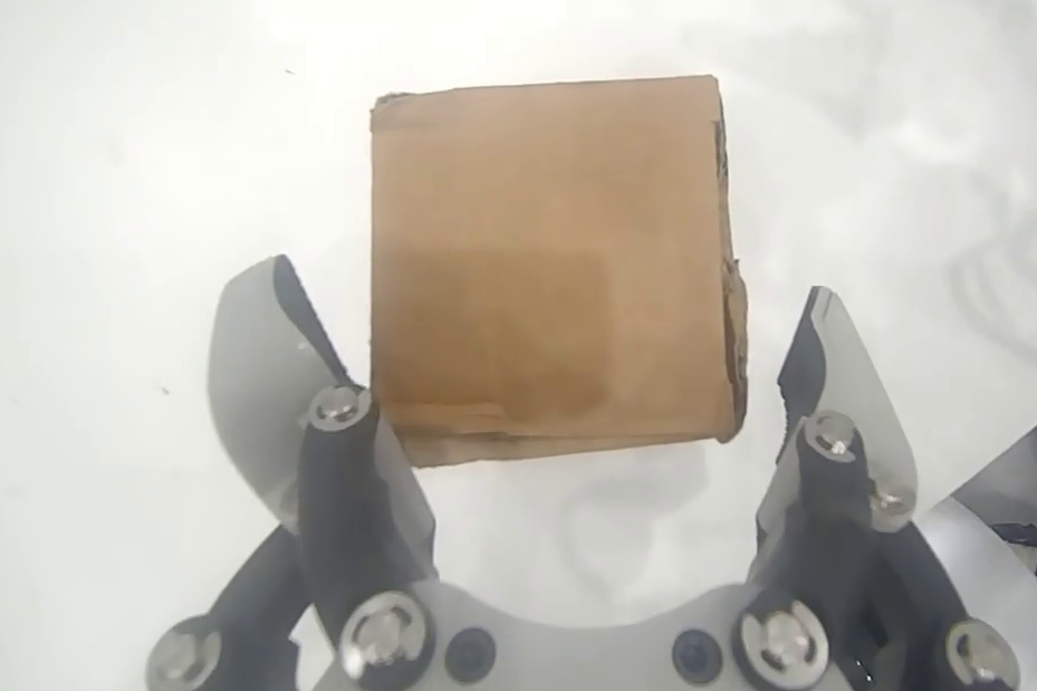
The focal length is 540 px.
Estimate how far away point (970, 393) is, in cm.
19.6
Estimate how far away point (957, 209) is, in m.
0.202
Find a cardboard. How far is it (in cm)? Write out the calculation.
Pixel: (558, 291)
Edges: (538, 85), (568, 452)
Span in pixels = √((568 − 538)² + (452 − 85)²) = 368 px
Physical span ≈ 7.9 cm
Depth = focal length × physical span / span in pixels = 540 × 7.9 / 368 = 11.6 cm
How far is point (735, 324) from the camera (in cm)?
11.3
